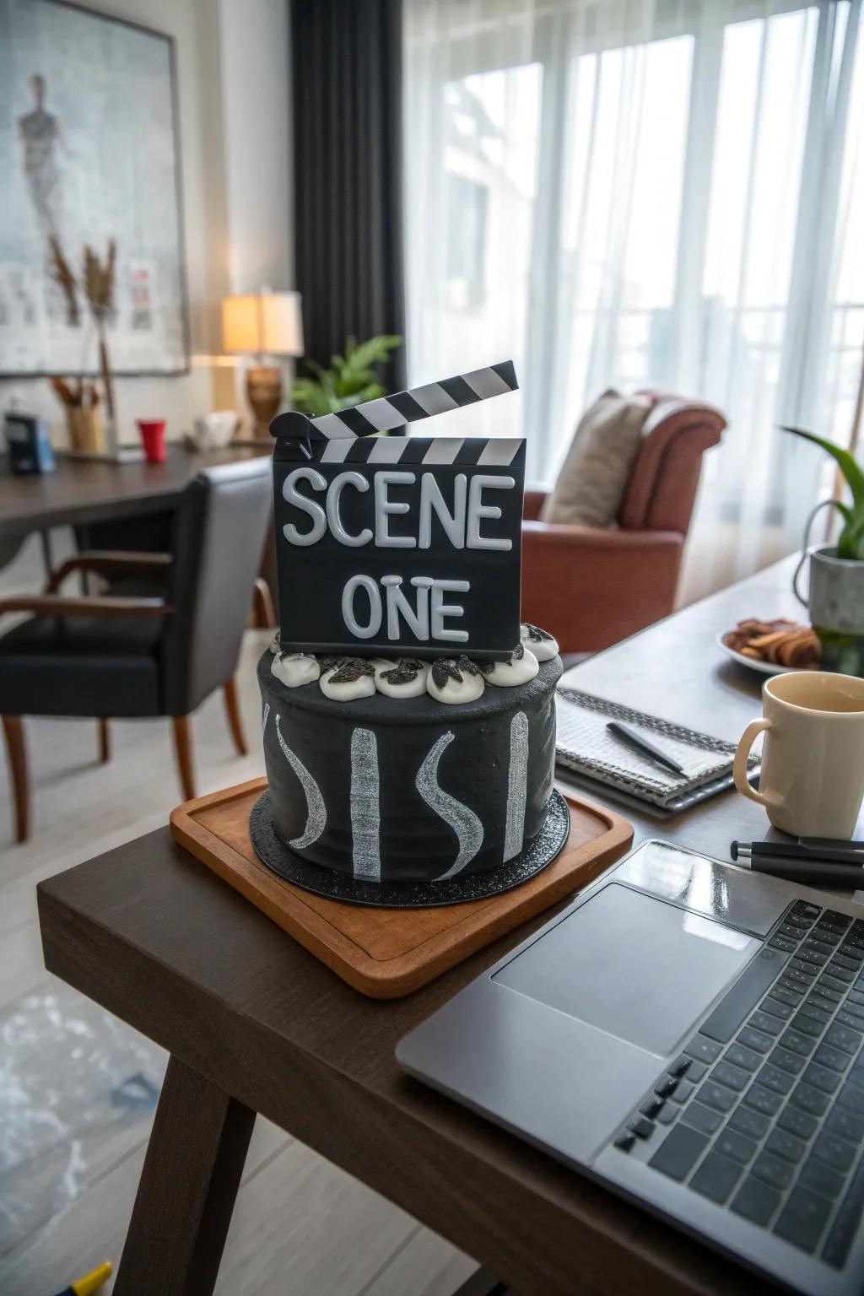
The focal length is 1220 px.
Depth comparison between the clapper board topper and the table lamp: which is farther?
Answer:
The table lamp
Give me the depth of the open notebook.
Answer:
90.8 centimeters
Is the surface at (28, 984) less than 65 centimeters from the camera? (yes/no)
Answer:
No
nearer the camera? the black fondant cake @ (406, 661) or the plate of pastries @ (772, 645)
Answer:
The black fondant cake
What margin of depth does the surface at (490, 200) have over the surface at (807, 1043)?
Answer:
256.1 centimeters
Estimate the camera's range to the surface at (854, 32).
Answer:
254.0 centimeters
